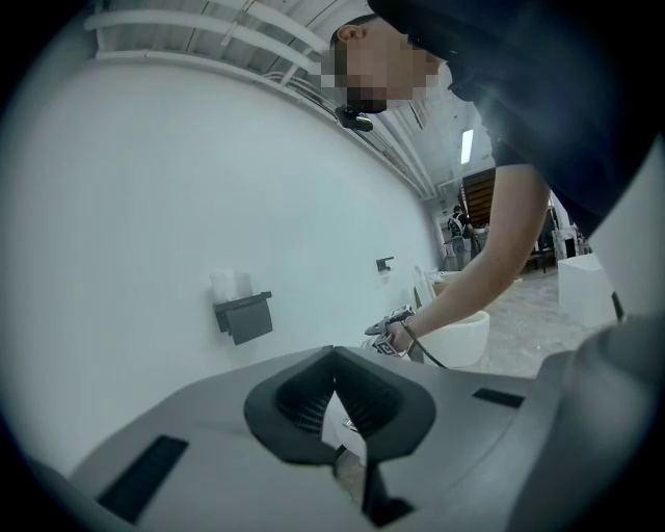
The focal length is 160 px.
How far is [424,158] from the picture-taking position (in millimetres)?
2498

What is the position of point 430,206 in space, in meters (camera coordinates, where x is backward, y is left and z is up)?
(-4.283, -3.081, 1.968)

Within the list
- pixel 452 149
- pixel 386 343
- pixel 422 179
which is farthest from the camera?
pixel 422 179

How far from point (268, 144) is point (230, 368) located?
107.3cm

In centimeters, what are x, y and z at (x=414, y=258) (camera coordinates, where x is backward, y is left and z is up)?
(-217.1, -120.5, 15.1)

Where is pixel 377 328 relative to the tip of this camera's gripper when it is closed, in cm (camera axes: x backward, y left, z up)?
(-36.5, -13.6, -14.2)

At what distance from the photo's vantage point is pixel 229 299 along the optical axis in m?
0.404

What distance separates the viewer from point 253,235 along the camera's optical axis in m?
0.585

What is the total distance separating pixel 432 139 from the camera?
1969mm

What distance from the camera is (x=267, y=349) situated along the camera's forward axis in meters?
0.536

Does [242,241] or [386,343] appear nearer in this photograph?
[386,343]

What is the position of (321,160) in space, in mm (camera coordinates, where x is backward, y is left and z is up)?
(-1030, 86, 807)

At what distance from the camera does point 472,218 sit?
335.4 centimetres

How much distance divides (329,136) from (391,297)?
1.612m

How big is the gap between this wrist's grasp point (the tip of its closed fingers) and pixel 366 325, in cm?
99.2

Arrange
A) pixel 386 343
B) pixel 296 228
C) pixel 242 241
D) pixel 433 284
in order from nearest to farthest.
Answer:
pixel 386 343 → pixel 242 241 → pixel 296 228 → pixel 433 284

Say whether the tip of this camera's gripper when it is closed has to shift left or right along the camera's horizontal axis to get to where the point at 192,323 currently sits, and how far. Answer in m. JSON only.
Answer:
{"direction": "left", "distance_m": 0.445}

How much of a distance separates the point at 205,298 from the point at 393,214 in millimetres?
2054

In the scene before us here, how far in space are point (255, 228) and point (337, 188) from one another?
0.745 metres

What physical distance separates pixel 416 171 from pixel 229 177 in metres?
3.299

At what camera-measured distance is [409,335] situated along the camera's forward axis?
366 millimetres

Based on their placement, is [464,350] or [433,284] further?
[433,284]

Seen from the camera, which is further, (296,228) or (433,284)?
(433,284)

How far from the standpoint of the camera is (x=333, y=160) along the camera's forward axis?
114.0 cm

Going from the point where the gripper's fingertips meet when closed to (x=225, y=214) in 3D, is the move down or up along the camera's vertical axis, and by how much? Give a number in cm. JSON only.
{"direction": "up", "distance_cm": 26.0}

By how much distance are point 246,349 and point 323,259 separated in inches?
22.25

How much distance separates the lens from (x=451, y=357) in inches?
43.13
